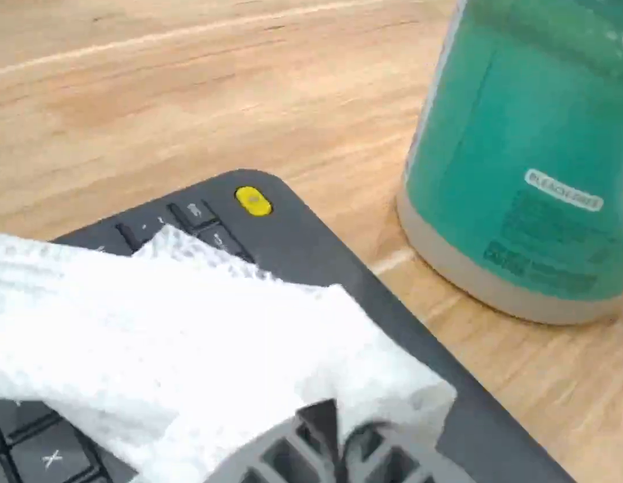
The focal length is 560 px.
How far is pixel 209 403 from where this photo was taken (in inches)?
5.09

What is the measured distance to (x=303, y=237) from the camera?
0.186 meters

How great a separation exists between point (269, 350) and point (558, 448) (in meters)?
0.099

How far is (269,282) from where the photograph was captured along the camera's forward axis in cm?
15.6

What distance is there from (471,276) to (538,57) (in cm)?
8.1

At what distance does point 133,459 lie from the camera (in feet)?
0.405

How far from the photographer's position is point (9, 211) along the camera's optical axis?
7.89 inches

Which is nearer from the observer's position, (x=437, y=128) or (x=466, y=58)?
(x=466, y=58)

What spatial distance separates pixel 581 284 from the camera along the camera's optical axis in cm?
18.0

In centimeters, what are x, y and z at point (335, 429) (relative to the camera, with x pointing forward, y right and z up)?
(10.5, 0.4, -3.6)

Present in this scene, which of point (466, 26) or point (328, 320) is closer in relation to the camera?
point (328, 320)

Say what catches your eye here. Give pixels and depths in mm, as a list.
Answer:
- wipe (120, 336): 135 mm

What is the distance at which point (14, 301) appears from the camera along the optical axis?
133 mm

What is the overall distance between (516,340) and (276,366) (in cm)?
10.0

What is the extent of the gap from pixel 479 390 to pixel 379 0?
0.338 meters

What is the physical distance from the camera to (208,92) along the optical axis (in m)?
0.278

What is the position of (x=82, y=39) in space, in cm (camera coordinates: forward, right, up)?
(29.8, -12.4, 11.0)

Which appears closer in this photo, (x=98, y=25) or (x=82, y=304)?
(x=82, y=304)
